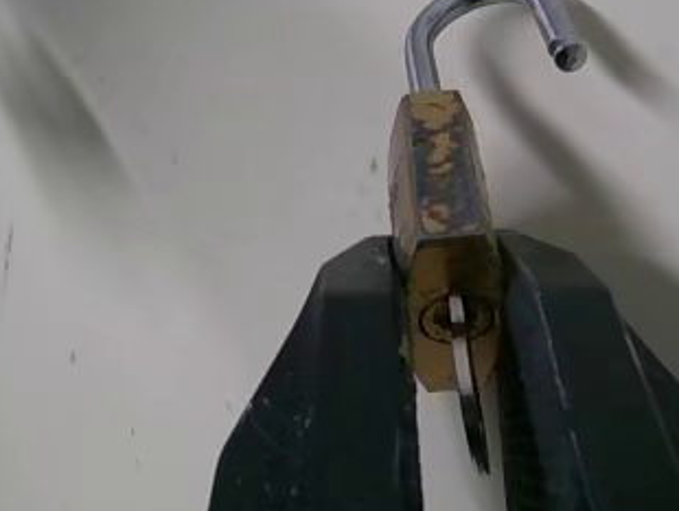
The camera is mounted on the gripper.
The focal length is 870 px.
Estimate the camera's range to the spot at 673,472. Give it in centimeters.
6.5 cm

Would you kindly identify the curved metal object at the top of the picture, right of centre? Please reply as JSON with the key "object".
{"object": "padlock shackle"}

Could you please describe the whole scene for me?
Two dark gripper jaws are holding a worn brass padlock above a pale, slightly marked surface. The padlock's silver shackle is open, and a thin metal piece, which looks like a key, sticks out of its keyhole. Soft shadows fall across the surface on the left and right.

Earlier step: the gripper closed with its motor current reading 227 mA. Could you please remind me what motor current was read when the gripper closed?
It was 227 mA.

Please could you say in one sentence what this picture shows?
The picture shows a gripper with dark jaws holding an open brass padlock over a whitish surface.

Depth estimate for the brass padlock at 432,185, please. Give it in centimeters.
9.0 cm

